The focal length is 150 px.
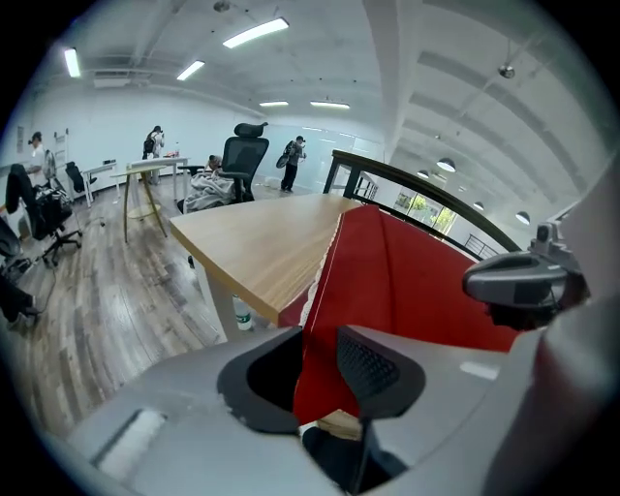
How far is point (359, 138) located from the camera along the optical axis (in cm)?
426.5

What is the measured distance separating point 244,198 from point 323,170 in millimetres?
5025

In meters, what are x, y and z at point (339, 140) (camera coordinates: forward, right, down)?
(4.578, 0.894, -4.189)

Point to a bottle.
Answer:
(242,314)

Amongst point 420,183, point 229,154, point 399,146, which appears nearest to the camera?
point 420,183

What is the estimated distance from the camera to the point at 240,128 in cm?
103.7

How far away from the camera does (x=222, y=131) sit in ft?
13.239

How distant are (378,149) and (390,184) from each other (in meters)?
3.099

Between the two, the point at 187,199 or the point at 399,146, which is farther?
the point at 399,146

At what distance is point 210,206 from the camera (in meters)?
0.866

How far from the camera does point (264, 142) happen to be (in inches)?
40.80

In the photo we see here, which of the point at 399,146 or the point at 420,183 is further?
the point at 399,146

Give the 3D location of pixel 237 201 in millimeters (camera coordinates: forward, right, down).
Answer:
(986, -576, -392)

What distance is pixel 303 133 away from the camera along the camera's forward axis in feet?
16.080

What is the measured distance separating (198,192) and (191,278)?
0.675 m

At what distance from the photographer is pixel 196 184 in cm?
83.3

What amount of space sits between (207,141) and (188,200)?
5638mm

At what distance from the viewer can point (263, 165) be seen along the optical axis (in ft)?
19.782
